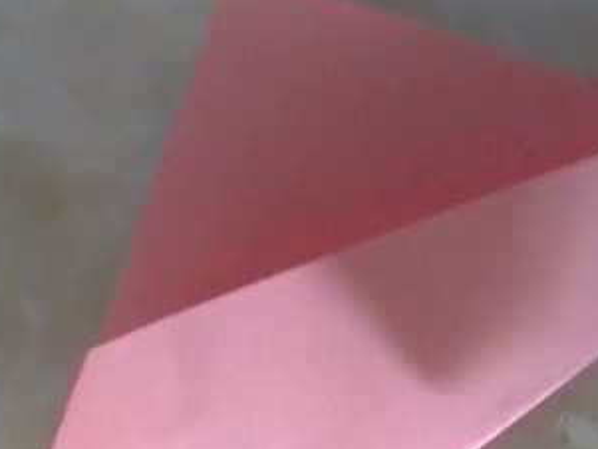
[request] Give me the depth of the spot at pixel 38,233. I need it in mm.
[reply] 142
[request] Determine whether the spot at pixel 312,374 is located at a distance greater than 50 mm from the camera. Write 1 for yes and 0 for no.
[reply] 1
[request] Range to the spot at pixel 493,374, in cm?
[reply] 10.3
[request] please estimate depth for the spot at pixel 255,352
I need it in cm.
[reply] 10.5
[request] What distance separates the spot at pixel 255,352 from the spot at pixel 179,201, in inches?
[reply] 1.5
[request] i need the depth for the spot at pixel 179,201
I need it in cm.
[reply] 13.3
